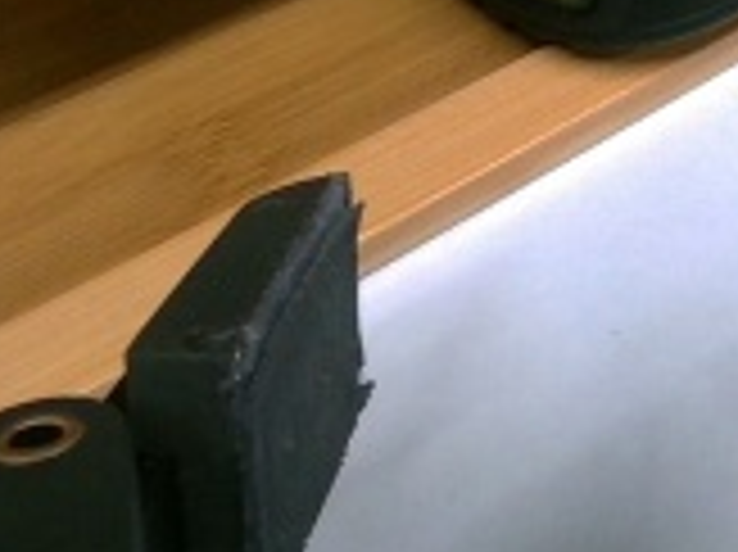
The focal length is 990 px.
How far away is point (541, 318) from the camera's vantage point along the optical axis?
0.163 m

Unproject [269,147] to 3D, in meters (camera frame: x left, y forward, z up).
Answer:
(0.017, 0.185, 0.024)

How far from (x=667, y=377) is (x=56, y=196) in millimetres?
111

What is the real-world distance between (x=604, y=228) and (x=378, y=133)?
0.044 meters

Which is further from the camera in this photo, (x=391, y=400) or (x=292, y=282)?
(x=391, y=400)

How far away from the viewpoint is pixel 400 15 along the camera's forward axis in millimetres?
201

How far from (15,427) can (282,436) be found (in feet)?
0.063

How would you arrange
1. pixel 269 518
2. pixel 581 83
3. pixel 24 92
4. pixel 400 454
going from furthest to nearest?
pixel 24 92 → pixel 581 83 → pixel 400 454 → pixel 269 518

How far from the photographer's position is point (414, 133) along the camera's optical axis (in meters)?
0.177

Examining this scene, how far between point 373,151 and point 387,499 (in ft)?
0.199

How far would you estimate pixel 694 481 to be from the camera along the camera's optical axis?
0.143 metres

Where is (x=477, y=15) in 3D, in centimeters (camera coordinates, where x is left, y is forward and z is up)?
(-2.3, 19.8, 5.4)

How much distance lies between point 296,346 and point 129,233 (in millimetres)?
101

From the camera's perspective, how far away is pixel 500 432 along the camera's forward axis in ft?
0.501

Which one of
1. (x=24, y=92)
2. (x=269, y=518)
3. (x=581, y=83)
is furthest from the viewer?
(x=24, y=92)

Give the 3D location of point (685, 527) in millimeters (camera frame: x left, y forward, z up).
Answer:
(-46, 140, -36)

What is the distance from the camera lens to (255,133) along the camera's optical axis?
0.187 metres

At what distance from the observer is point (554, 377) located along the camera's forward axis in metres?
0.156

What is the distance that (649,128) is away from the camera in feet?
0.597

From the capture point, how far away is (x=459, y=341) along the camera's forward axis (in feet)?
0.533

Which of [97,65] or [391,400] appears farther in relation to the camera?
[97,65]

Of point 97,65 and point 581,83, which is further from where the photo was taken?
point 97,65

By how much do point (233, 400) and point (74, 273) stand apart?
0.110 meters
